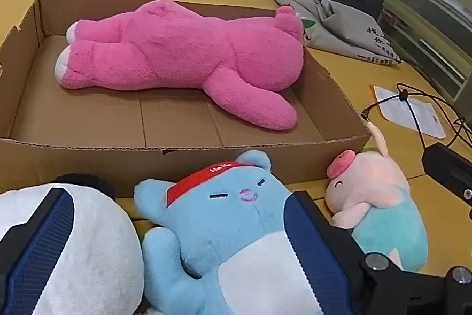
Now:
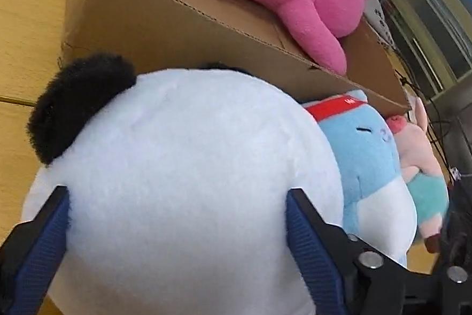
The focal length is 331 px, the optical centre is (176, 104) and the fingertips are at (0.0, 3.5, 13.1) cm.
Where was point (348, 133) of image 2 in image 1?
[199, 203]
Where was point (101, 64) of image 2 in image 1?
out of view
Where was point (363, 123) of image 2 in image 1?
[218, 190]
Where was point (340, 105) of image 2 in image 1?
[200, 177]
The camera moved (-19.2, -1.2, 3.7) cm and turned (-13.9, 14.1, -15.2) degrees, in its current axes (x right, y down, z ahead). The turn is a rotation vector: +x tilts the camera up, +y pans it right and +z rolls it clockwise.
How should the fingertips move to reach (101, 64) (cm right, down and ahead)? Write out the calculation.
In image 1: out of view, so can't triangulate
Depth by eye ≈ 12.7 cm
Right of the camera = (x - centre x) × depth / focal length = (101 - 176) × 12.7 / 331 = -2.9 cm
Down from the camera = (y - centre y) × depth / focal length = (64 - 104) × 12.7 / 331 = -1.5 cm
Offset = (right, down, depth) - fingertips = (-2.9, -1.5, 12.7) - (0.0, 3.5, 13.1) = (-2.9, -5.0, -0.4) cm
Between the fingers? no
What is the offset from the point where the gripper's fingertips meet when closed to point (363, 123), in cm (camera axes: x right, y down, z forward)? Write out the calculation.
In image 1: (218, 190)
Lens distortion: too large to triangulate
Depth by eye ≈ 23.2 cm
Right of the camera ≈ 14.8 cm
Down from the camera ≈ 1.5 cm
Offset = (right, down, depth) - fingertips = (14.8, 1.5, 23.2) - (0.0, 3.5, 13.1) = (14.8, -2.0, 10.1) cm
Between the fingers? no
